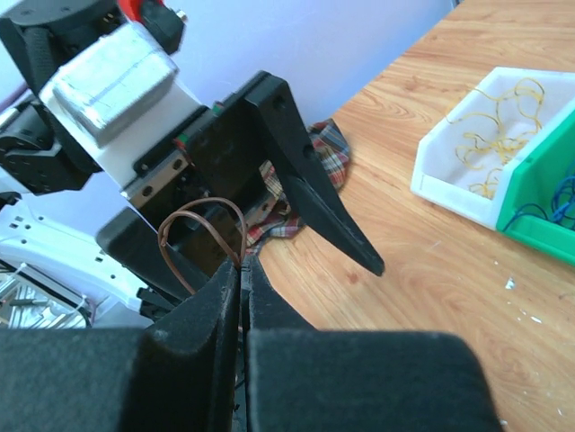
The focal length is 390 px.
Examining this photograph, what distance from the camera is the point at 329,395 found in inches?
1.23

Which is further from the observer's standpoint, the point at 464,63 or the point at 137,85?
the point at 464,63

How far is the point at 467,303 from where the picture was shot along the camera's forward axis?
415mm

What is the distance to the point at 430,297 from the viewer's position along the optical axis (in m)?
0.440

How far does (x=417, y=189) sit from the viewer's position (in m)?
0.501

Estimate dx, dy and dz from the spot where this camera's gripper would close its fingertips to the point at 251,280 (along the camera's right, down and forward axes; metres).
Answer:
(0.006, 0.000, -0.034)

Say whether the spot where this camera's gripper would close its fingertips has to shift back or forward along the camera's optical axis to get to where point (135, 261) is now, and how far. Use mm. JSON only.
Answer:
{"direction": "forward", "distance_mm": 24}

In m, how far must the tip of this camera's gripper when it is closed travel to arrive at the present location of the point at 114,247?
0.061

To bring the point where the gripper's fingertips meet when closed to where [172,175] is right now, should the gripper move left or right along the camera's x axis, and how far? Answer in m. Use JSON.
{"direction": "left", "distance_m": 0.040}

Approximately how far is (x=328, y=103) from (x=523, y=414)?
632mm

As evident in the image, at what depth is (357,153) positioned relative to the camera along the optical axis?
667mm

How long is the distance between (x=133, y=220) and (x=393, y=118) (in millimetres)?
592

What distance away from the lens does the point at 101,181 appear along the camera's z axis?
0.693m

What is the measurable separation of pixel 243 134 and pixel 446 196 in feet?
1.111

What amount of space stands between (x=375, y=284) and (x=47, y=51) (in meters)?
0.413

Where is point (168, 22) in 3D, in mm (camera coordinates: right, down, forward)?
(-46, -75, 146)

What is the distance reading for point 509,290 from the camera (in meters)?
0.403

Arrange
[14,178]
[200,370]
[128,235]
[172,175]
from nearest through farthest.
[200,370], [128,235], [172,175], [14,178]

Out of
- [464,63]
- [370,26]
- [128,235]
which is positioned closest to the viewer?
[128,235]

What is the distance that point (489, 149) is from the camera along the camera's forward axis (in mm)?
518

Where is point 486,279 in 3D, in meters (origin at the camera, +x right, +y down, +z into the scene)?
(0.209, 0.067, 0.421)

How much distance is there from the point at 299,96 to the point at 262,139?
1.976 ft

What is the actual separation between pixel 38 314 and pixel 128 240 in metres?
0.903

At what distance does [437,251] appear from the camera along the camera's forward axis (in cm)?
47.2

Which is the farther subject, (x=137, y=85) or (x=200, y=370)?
(x=137, y=85)

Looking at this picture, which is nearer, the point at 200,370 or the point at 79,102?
the point at 200,370

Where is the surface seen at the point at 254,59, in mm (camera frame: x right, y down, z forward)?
(-61, -288, 708)
